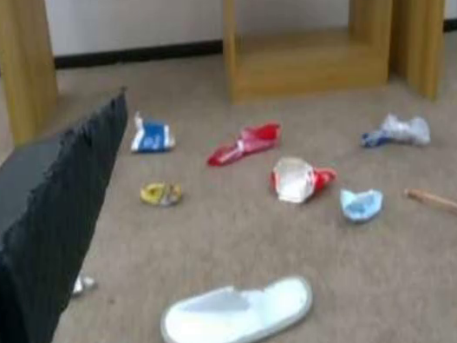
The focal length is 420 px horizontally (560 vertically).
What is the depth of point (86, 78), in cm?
170.1
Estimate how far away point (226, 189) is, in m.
1.045
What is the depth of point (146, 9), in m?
1.809
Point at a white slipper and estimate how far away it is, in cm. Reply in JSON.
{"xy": [213, 323], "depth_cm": 69.1}
